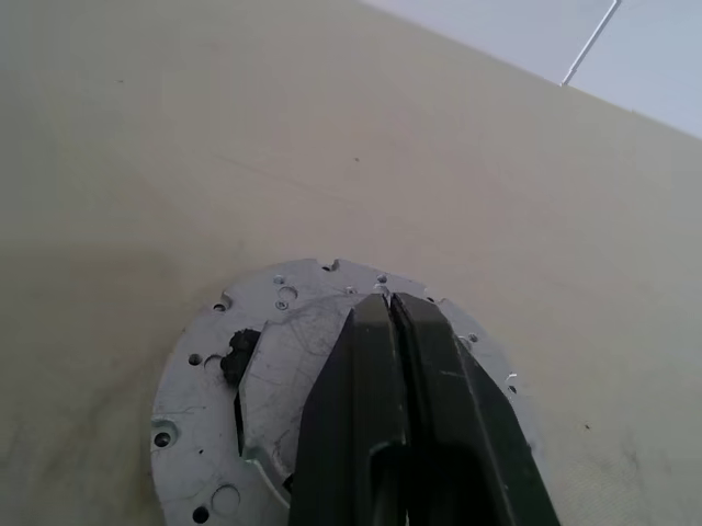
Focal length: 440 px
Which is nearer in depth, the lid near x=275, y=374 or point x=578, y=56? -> the lid near x=275, y=374
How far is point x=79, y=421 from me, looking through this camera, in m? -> 0.114 meters
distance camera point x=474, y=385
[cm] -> 6.4 centimeters
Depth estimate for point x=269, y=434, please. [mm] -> 87 millimeters
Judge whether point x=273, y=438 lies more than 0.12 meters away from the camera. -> no
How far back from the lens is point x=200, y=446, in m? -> 0.087 meters
